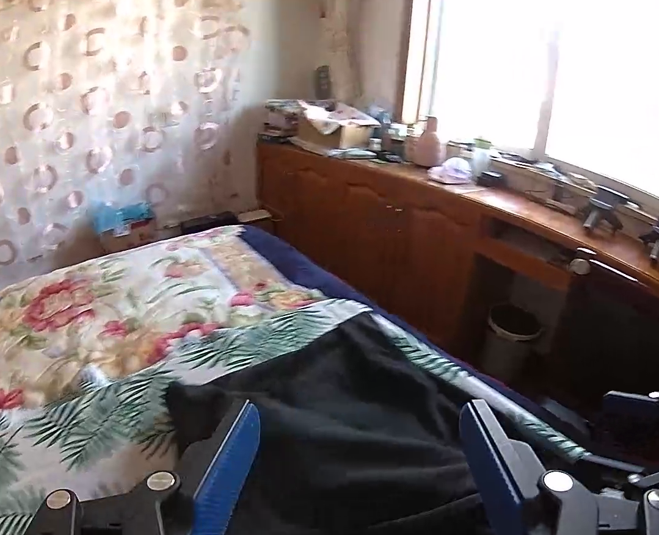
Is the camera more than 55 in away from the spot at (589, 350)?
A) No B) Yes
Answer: A
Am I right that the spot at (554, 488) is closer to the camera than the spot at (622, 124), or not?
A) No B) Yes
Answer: B
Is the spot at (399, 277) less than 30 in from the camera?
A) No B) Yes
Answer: A
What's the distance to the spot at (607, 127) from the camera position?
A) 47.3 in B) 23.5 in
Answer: A
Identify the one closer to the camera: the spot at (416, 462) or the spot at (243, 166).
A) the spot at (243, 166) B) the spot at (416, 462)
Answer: B
